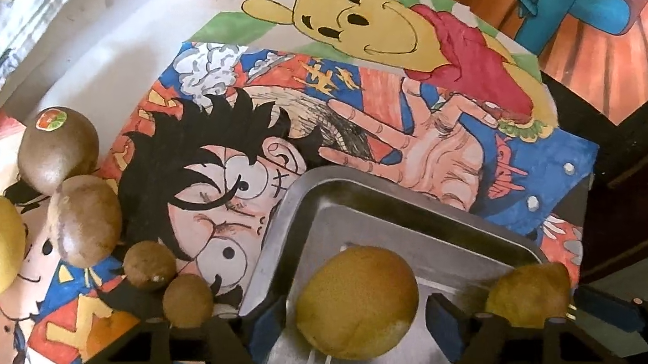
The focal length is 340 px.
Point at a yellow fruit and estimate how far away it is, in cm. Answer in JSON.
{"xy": [356, 308], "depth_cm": 14.0}
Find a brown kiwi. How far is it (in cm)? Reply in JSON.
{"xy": [85, 217], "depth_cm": 12.9}
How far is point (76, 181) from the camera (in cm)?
13.2
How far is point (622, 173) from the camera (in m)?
0.697
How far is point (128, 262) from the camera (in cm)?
14.3
